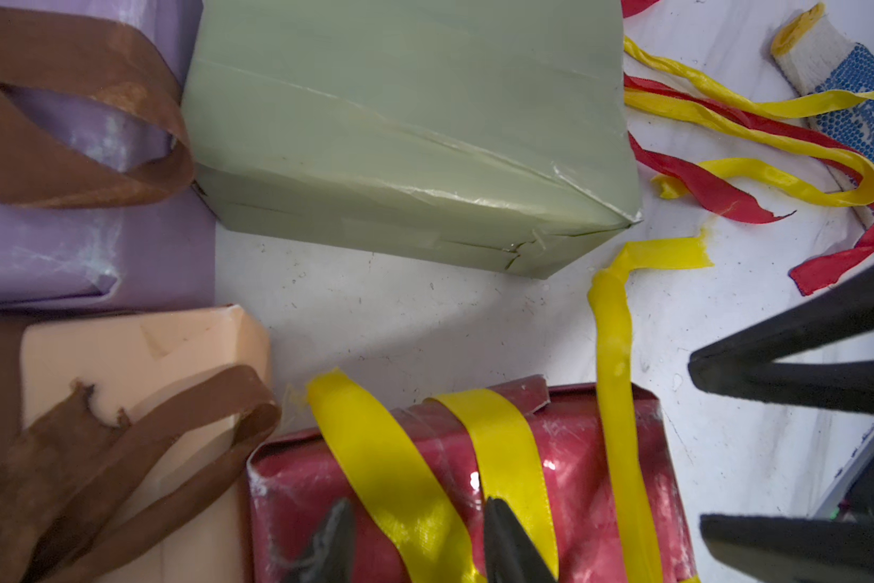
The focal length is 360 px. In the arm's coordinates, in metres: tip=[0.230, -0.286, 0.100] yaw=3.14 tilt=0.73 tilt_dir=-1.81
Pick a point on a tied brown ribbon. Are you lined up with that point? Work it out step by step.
Tied brown ribbon: pixel (5, 56)
Spot straight below the gripper: (424, 516)
Offset right in the picture ≈ -0.109 m
Offset up in the picture ≈ 0.108 m
Picture right, in the arm's axes = (cos(yaw), sin(yaw)) = (cos(3.14), sin(3.14)) = (-1.000, 0.002)
Picture up, in the arm's axes = (-sin(yaw), cos(yaw)) = (-0.002, -1.000)
Move = offset right * picture right + offset up * picture up = -0.109 * (-1.000, 0.002) + 0.108 * (-0.002, -1.000) = (0.109, -0.108) m
Goal = tip + move = (0.230, -0.286) + (0.109, -0.108) = (0.339, -0.394) m
Length of the move = sqrt(0.109^2 + (-0.108)^2) = 0.153 m
Lined up (within 0.02 m)? 0.153 >= 0.02, so no
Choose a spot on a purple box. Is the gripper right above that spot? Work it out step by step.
Purple box: pixel (2, 256)
Spot straight below the gripper: (424, 516)
Offset right in the picture ≈ -0.107 m
Offset up in the picture ≈ 0.061 m
Picture right, in the arm's axes = (cos(yaw), sin(yaw)) = (cos(3.14), sin(3.14)) = (-1.000, 0.002)
Picture up, in the arm's axes = (-sin(yaw), cos(yaw)) = (-0.002, -1.000)
Move = offset right * picture right + offset up * picture up = -0.107 * (-1.000, 0.002) + 0.061 * (-0.002, -1.000) = (0.107, -0.061) m
Goal = tip + move = (0.230, -0.286) + (0.107, -0.061) = (0.337, -0.347) m
Length of the move = sqrt(0.107^2 + (-0.061)^2) = 0.123 m
Lined up (within 0.02 m)? 0.123 >= 0.02, so no
